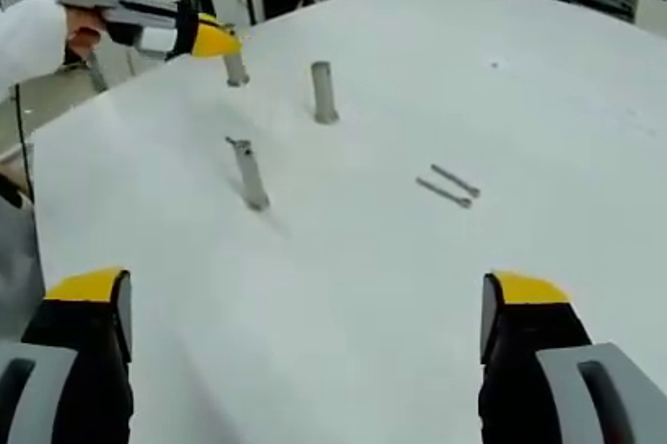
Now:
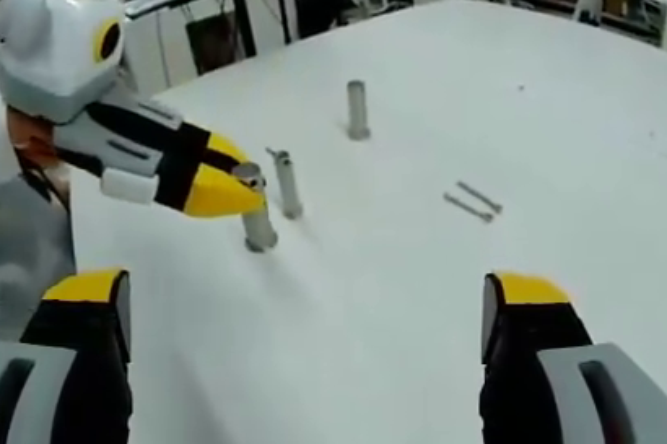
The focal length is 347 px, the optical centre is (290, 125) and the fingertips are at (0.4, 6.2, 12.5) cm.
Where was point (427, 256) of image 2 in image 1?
[401, 245]
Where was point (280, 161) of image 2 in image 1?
[241, 151]
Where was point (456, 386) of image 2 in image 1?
[442, 380]
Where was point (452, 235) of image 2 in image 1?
[427, 222]
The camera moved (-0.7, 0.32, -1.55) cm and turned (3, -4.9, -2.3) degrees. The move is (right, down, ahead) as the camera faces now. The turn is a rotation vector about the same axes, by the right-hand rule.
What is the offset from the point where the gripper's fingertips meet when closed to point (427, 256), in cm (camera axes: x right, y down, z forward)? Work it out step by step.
Match in image 1: (401, 245)
Lens distortion: too large to triangulate
Estimated depth ≈ 23.3 cm
Right of the camera ≈ 10.3 cm
Down from the camera ≈ 9.8 cm
Offset = (right, down, depth) - fingertips = (10.3, 9.8, 23.3) - (0.4, 6.2, 12.5) = (9.9, 3.6, 10.8) cm
Between the fingers? no
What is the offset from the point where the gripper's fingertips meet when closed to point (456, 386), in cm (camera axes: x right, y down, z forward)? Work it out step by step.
Match in image 1: (442, 380)
Lens distortion: large, but it has little effect on this depth
Without the rotation = (442, 380) rotated by (-3, 4.9, 2.3) degrees = (475, 428)
Shift in y = 428 - 386 = 42 px
Pixels from centre = 428 - 125 = 303 px
Depth = (focal length × move down - pixels from centre × move ahead) / shift = (347 × 0.32 - 303 × (-1.55)) / 42 = (111.04 - (-469.65)) / 42 = 580.69 / 42 = 13.8 cm
Right of the camera ≈ 9.5 cm
Down from the camera ≈ 14.9 cm
Offset = (right, down, depth) - fingertips = (9.5, 14.9, 13.8) - (0.4, 6.2, 12.5) = (9.1, 8.7, 1.3) cm
Between the fingers? no
